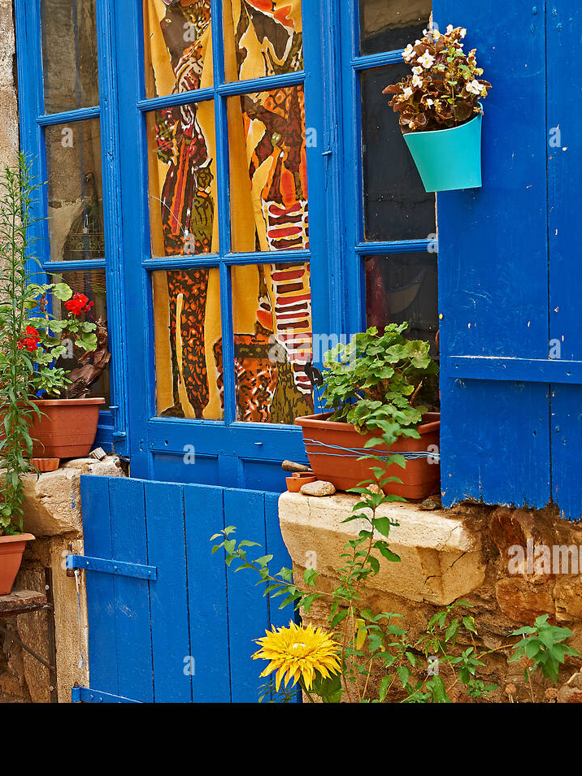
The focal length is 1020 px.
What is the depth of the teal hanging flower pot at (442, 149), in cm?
247.1
